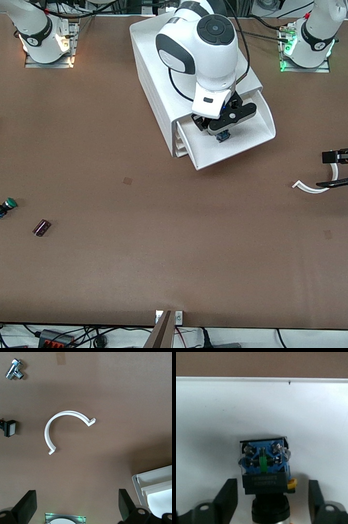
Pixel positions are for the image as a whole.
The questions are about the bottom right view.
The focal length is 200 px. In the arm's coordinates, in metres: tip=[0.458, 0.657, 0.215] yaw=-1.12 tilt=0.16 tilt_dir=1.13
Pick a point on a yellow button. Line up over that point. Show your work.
Yellow button: at (265, 472)
Going straight down, the gripper lands at: (273, 489)
Gap right in the image ≈ -0.003 m
Gap up in the image ≈ 0.018 m
Image right, in the arm's axes = (cos(yaw), sin(yaw)) = (cos(-1.12), sin(-1.12)) = (0.436, -0.900)
Image up, in the arm's axes = (-sin(yaw), cos(yaw)) = (0.900, 0.436)
Move = gap right × image right + gap up × image up = -0.003 × (0.436, -0.900) + 0.018 × (0.900, 0.436) = (0.015, 0.011) m
Target = tip + move = (0.458, 0.657) + (0.015, 0.011) = (0.473, 0.668) m
Distance to move = √(0.015² + 0.011²) = 0.019 m
Lined up before moving (within 0.02 m)? 0.019 < 0.02, so yes
